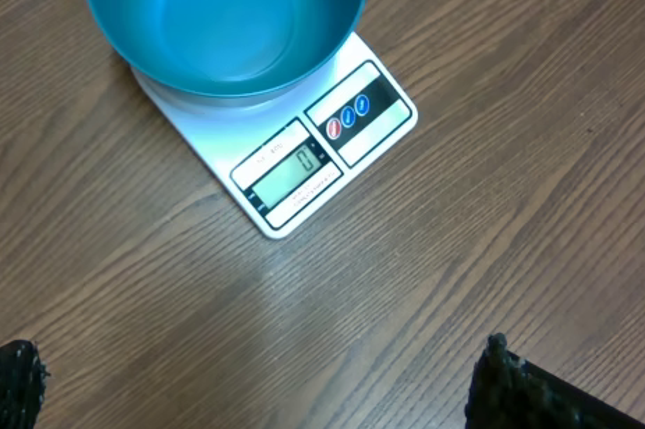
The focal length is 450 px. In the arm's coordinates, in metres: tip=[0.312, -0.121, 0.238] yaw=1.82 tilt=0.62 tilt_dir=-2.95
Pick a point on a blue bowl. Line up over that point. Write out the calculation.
Blue bowl: at (226, 24)
Spot straight below the gripper: (249, 305)
Error right in the picture ≈ -0.019 m
Error up in the picture ≈ 0.200 m
Picture right, in the arm's axes = (cos(yaw), sin(yaw)) = (cos(1.82), sin(1.82)) = (-0.247, 0.969)
Picture up, in the arm's axes = (-sin(yaw), cos(yaw)) = (-0.969, -0.247)
Move = error right × picture right + error up × picture up = -0.019 × (-0.247, 0.969) + 0.200 × (-0.969, -0.247) = (-0.189, -0.068) m
Target = tip + move = (0.312, -0.121) + (-0.189, -0.068) = (0.123, -0.189) m
Distance to move = √((-0.189)² + (-0.068)²) = 0.201 m
Lined up before moving (within 0.02 m)? 0.201 ≥ 0.02, so no
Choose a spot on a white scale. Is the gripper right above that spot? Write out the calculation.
White scale: at (287, 144)
Spot straight below the gripper: (249, 305)
Error right in the picture ≈ 0.026 m
Error up in the picture ≈ 0.118 m
Picture right, in the arm's axes = (cos(yaw), sin(yaw)) = (cos(1.82), sin(1.82)) = (-0.247, 0.969)
Picture up, in the arm's axes = (-sin(yaw), cos(yaw)) = (-0.969, -0.247)
Move = error right × picture right + error up × picture up = 0.026 × (-0.247, 0.969) + 0.118 × (-0.969, -0.247) = (-0.121, -0.004) m
Target = tip + move = (0.312, -0.121) + (-0.121, -0.004) = (0.191, -0.125) m
Distance to move = √((-0.121)² + (-0.004)²) = 0.121 m
Lined up (within 0.02 m)? 0.121 ≥ 0.02, so no
